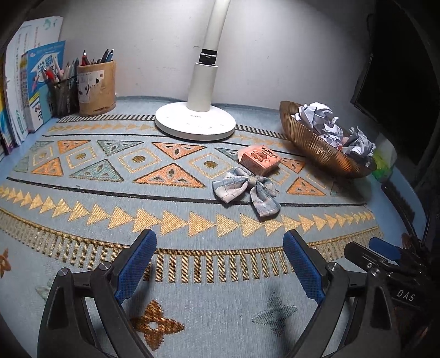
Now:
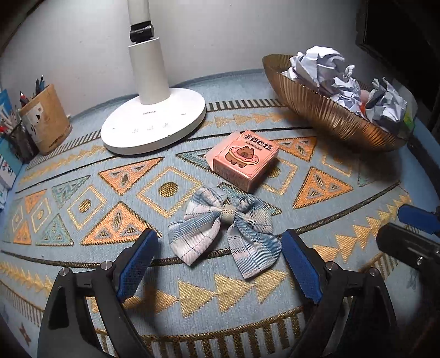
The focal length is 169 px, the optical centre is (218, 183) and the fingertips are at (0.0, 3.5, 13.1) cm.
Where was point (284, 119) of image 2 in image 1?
[285, 147]
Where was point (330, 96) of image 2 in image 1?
[318, 134]
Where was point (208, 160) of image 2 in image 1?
[238, 154]
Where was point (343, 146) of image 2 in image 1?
[323, 171]
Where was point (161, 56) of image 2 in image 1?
[214, 80]
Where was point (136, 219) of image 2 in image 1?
[187, 175]
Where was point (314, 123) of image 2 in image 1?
[304, 151]
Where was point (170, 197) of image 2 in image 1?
[211, 169]
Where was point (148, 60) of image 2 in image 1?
[205, 79]
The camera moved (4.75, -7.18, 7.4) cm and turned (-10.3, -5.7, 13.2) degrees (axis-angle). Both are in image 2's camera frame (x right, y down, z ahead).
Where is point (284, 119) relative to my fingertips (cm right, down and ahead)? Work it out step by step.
Same point in image 1: (285, 147)
Lens distortion: large, but it has little effect on this depth
With the camera's turn undone = (285, 147) rotated by (10.3, 5.7, -13.2) degrees = (295, 93)
Parallax in y = 93 − 119 = -26 px
Pixels from centre = 93 − 183 = -90 px
Depth = (focal length × move down − pixels from centre × move ahead) ÷ parallax = (169 × (-7.18) − (-90) × 7.4) ÷ (-26) = (-1213.42 − (-666)) ÷ (-26) = -547.42 ÷ (-26) = 21.1 cm
Right of the camera ≈ 9.2 cm
Down from the camera ≈ -8.9 cm
From the fingertips = (right, down, depth) − fingertips = (9.2, -8.9, 21.1) − (0.0, 3.5, 13.1) = (9.2, -12.4, 8.0) cm
Between the fingers? no
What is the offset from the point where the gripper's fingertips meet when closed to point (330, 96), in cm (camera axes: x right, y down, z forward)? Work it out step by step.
Same point in image 1: (318, 134)
Lens distortion: too large to triangulate
Depth ≈ 14.0 cm
Right of the camera ≈ 12.6 cm
Down from the camera ≈ -9.8 cm
From the fingertips = (right, down, depth) − fingertips = (12.6, -9.8, 14.0) − (0.0, 3.5, 13.1) = (12.6, -13.3, 0.9) cm
Between the fingers? no
